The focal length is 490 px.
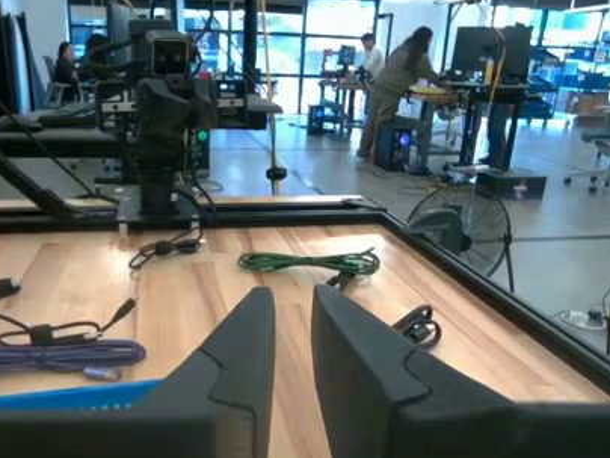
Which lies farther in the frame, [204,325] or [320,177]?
[320,177]

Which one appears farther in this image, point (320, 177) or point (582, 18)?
point (582, 18)

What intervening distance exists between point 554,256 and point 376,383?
366.8cm

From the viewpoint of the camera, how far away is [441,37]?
567.0 cm

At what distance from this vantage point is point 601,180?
18.077 feet

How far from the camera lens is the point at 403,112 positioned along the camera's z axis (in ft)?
18.007

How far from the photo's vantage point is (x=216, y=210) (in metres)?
0.804

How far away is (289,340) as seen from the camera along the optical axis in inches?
18.40

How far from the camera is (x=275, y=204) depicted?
83.7cm

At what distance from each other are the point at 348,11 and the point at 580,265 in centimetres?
370.8

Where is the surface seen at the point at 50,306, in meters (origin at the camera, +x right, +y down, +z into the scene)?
(-0.266, 0.081, 0.485)

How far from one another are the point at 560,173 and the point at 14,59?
5.919 m

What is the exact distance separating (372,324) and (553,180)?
5.888m

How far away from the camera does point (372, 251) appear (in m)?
0.656

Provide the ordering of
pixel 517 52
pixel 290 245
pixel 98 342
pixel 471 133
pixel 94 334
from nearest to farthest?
pixel 98 342, pixel 94 334, pixel 290 245, pixel 517 52, pixel 471 133

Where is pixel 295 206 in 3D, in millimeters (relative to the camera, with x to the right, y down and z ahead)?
(-19, -39, 846)

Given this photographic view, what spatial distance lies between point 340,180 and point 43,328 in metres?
4.614

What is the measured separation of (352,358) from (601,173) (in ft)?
19.266

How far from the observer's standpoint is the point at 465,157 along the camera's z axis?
211.46 inches

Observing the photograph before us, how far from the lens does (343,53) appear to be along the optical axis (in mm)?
5491

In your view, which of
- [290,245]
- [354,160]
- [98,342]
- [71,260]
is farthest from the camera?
[354,160]

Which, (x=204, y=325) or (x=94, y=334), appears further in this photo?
(x=204, y=325)

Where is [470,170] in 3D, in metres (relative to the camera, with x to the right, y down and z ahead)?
(1.547, -0.559, 4.835)
